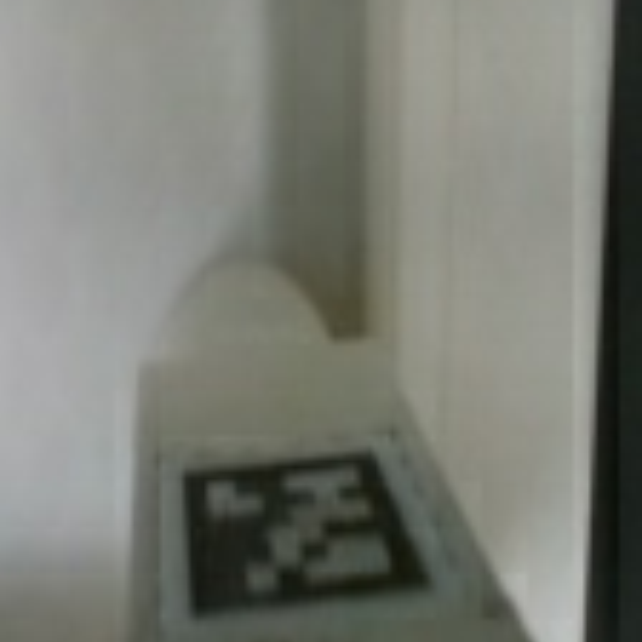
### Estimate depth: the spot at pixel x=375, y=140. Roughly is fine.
~13 centimetres

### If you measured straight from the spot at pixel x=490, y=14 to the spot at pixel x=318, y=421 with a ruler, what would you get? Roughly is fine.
~4 centimetres

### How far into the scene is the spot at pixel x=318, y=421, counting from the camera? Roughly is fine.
~9 centimetres

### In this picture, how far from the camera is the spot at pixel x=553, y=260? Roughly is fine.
~12 centimetres

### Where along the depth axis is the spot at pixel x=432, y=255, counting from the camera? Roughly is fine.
~12 centimetres

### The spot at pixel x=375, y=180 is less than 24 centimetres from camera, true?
yes

